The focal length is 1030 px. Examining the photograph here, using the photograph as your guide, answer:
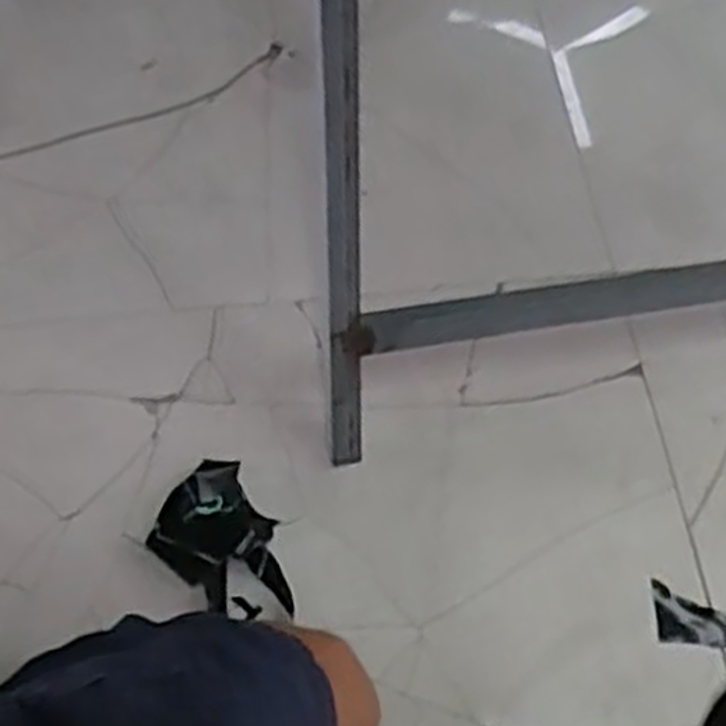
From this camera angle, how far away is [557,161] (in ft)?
3.302

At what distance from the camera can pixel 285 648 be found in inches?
25.80

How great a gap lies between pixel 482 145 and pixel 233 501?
43.1 centimetres

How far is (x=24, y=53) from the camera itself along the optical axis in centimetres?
94.4

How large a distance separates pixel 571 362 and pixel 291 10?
444mm

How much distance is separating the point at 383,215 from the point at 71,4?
358 mm

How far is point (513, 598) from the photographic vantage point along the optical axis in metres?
0.830

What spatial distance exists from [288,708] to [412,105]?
60.9cm

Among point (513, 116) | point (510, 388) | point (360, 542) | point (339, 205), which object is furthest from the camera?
point (513, 116)

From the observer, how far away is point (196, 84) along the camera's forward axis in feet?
3.232

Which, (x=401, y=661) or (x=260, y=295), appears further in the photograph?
(x=260, y=295)

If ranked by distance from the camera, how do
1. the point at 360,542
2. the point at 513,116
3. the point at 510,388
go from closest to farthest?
the point at 360,542 → the point at 510,388 → the point at 513,116

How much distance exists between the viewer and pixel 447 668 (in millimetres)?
802

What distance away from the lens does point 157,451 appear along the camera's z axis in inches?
32.72

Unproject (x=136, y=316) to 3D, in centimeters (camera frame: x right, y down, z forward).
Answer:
(-19.5, -4.0, 87.9)

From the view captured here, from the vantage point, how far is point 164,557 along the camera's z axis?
0.787m

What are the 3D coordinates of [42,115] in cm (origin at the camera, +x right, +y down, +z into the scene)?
(-28.8, -22.2, 92.6)

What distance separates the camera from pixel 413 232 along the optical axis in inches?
37.70

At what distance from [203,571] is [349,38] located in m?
0.402

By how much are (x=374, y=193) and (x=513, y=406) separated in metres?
0.234

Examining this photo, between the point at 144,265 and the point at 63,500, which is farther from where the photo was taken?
the point at 144,265

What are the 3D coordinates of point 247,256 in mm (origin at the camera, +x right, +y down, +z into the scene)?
(-104, -96, 933)

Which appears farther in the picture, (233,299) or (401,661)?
(233,299)
